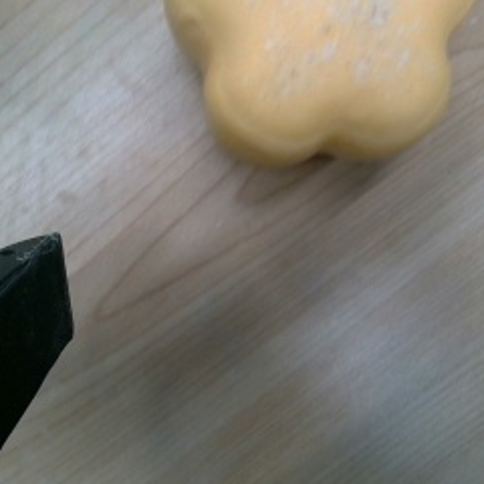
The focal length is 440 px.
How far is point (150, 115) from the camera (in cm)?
11.3
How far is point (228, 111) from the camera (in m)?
0.085
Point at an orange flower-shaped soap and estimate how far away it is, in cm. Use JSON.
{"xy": [327, 69], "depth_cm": 8.1}
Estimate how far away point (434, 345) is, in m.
0.124
